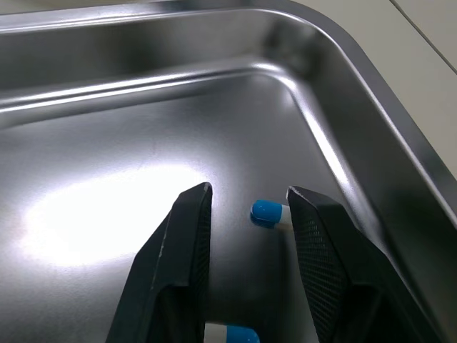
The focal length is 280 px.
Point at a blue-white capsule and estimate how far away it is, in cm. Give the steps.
Position in the image: (268, 212)
Opposite edges: (270, 228), (274, 201)
Span in the image = sqrt((274 - 270)^2 + (228 - 201)^2) = 27 px
True span ≈ 1.0 cm
Depth = focal length * true span / span in the image = 280 * 1.0 / 27 = 10.4 cm
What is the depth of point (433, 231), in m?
0.097
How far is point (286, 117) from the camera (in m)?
0.134
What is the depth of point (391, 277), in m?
0.058
